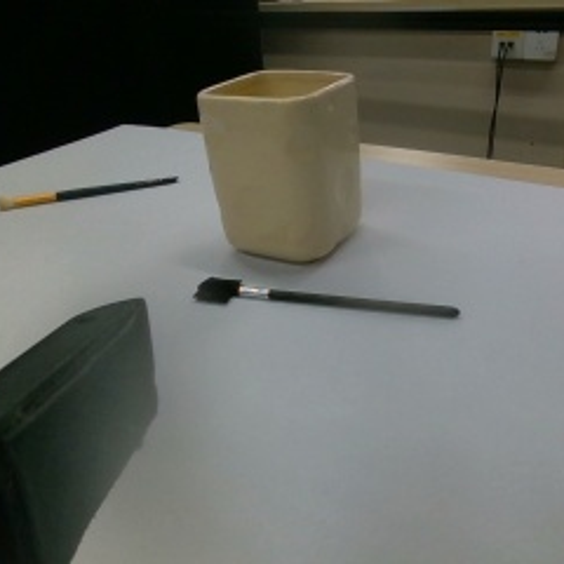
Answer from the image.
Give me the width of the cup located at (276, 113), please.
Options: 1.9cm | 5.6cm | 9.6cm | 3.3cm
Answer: 9.6cm
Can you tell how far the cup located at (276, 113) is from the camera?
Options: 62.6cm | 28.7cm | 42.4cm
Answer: 28.7cm
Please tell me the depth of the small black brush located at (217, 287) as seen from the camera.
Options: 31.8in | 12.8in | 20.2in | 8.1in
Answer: 12.8in
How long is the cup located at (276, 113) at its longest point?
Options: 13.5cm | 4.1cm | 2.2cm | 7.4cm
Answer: 13.5cm
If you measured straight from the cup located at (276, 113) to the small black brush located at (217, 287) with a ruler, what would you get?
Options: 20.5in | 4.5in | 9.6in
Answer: 4.5in
